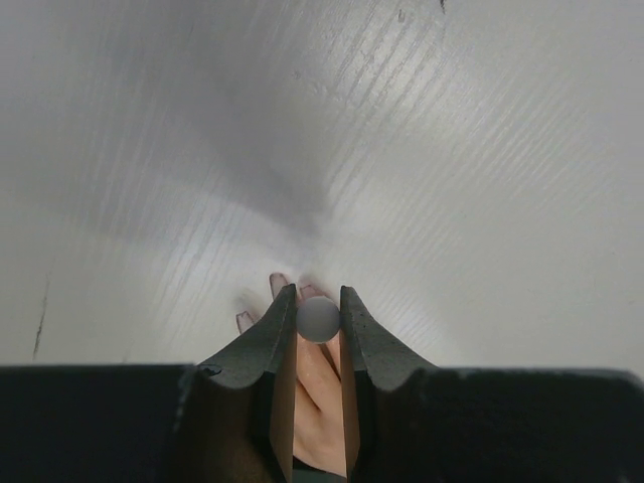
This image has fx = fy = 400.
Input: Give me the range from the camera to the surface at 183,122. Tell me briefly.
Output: The camera sees the surface at 183,122 at a depth of 130 mm.
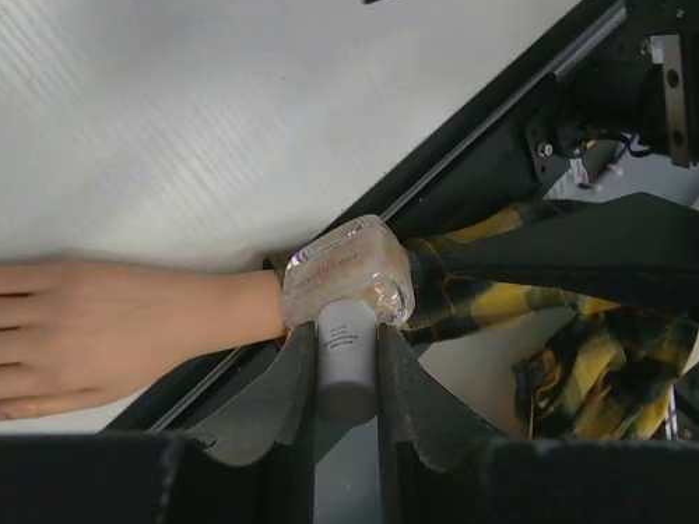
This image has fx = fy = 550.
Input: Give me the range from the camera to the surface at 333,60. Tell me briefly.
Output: The camera sees the surface at 333,60 at a depth of 354 mm.
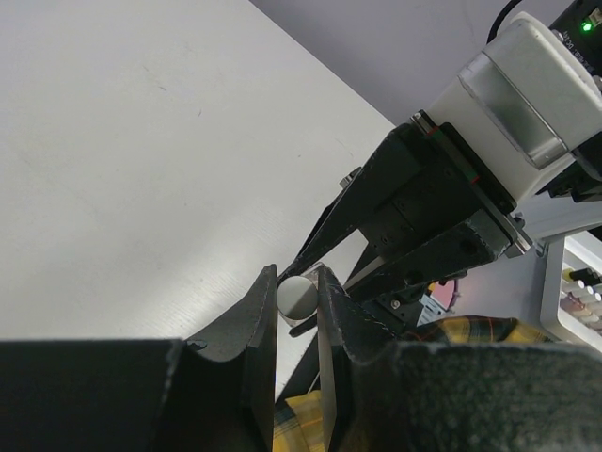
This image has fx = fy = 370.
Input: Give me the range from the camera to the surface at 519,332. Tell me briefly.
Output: The camera sees the surface at 519,332 at a depth of 555 mm.
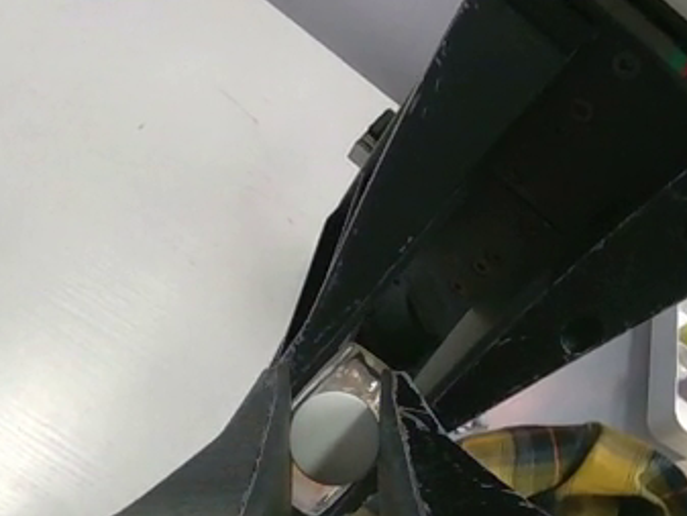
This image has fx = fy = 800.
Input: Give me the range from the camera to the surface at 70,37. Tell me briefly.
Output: The camera sees the surface at 70,37 at a depth of 641 mm.
